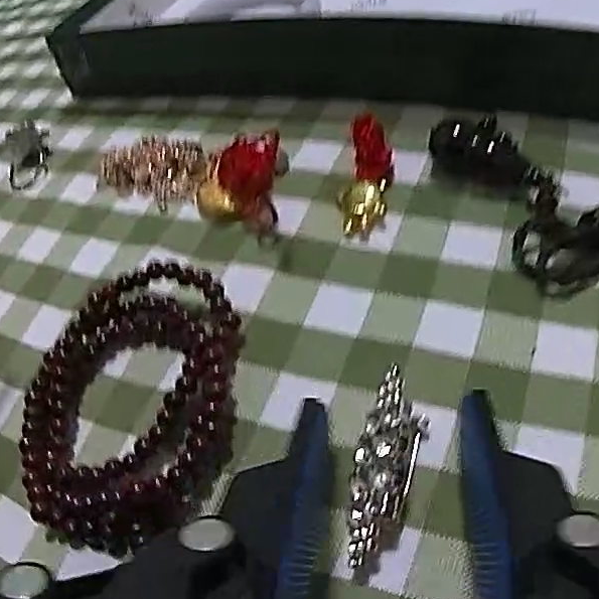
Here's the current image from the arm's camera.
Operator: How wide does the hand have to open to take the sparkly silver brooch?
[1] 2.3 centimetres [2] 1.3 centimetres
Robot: [2]
